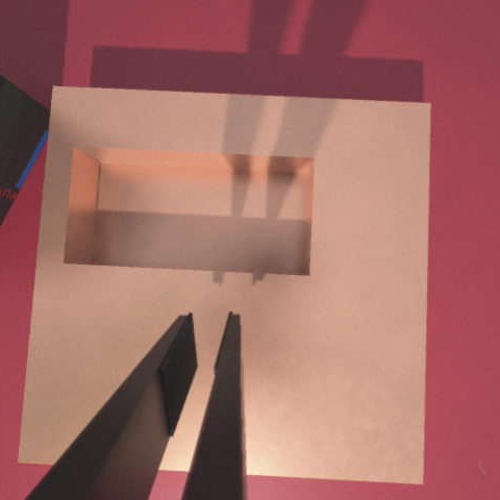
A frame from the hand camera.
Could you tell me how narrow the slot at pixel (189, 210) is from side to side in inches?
1.6
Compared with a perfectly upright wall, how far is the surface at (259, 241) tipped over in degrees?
90
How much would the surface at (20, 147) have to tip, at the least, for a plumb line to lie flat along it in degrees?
0
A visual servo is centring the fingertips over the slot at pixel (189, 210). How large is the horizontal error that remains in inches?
1.6
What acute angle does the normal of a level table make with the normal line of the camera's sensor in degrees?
5
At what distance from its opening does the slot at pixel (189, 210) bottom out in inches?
0.7
